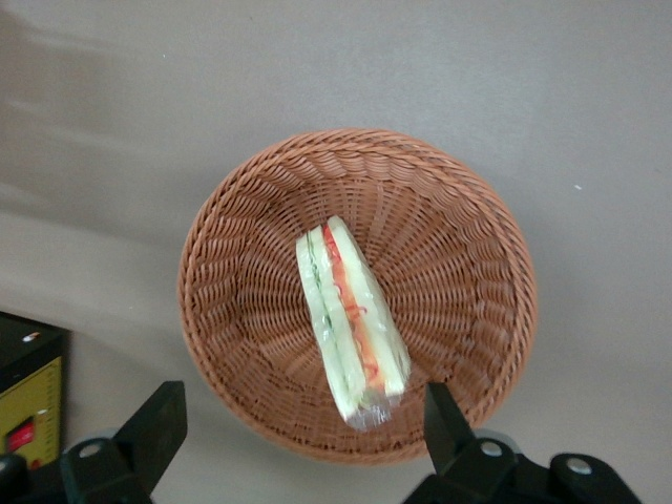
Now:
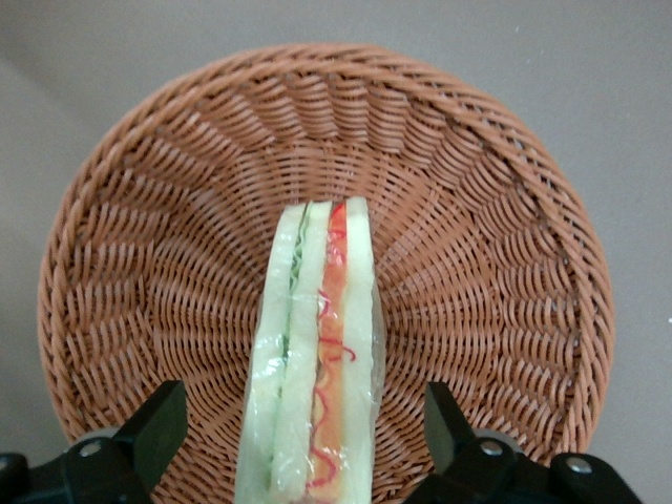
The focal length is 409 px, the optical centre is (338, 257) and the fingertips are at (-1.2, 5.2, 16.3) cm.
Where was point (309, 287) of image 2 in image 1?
[327, 283]
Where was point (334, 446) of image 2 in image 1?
[372, 359]
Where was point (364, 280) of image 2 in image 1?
[355, 265]
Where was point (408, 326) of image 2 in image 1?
[412, 288]
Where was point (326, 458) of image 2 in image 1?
[371, 366]
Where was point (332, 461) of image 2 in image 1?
[374, 366]
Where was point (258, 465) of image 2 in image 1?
[340, 382]
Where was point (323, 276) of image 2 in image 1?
[332, 274]
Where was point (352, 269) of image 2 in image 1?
[345, 262]
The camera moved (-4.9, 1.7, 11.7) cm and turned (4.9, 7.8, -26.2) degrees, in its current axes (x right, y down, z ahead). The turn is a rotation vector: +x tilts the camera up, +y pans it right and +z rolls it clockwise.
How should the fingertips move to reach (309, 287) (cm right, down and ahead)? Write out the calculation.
In image 1: (327, 283)
Lens distortion: small
Without the rotation = (327, 283) rotated by (-4.9, -7.8, 26.2) degrees = (254, 297)
Disparity in x = 254 − 309 = -55 px
Pixels from centre = 254 − 338 = -84 px
Depth = (focal length × move right − pixels from centre × move ahead) ÷ disparity = (409 × (-4.9) − (-84) × 11.7) ÷ (-55) = (-2004.1 − (-982.8)) ÷ (-55) = -1021.3 ÷ (-55) = 18.6 cm
Right of the camera = (x − centre x) × depth ÷ focal length = (309 − 338) × 18.6 ÷ 409 = -1.3 cm
Down from the camera = (y − centre y) × depth ÷ focal length = (287 − 257) × 18.6 ÷ 409 = 1.4 cm
Offset = (right, down, depth) − fingertips = (-1.3, 1.4, 18.6) − (-1.2, 5.2, 16.3) = (-0.1, -3.8, 2.3) cm
Between the fingers? no
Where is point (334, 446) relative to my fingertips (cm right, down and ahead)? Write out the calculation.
In image 1: (372, 359)
Lens distortion: small
Without the rotation = (372, 359) rotated by (-4.9, -7.8, 26.2) degrees = (260, 389)
Disparity in x = 260 − 334 = -74 px
Pixels from centre = 260 − 338 = -78 px
Depth = (focal length × move right − pixels from centre × move ahead) ÷ disparity = (409 × (-4.9) − (-78) × 11.7) ÷ (-74) = (-2004.1 − (-912.6)) ÷ (-74) = -1091.5 ÷ (-74) = 14.8 cm
Right of the camera = (x − centre x) × depth ÷ focal length = (334 − 338) × 14.8 ÷ 409 = -0.1 cm
Down from the camera = (y − centre y) × depth ÷ focal length = (446 − 257) × 14.8 ÷ 409 = 6.8 cm
Offset = (right, down, depth) − fingertips = (-0.1, 6.8, 14.8) − (-1.2, 5.2, 16.3) = (1.1, 1.6, -1.5) cm
Between the fingers? maybe
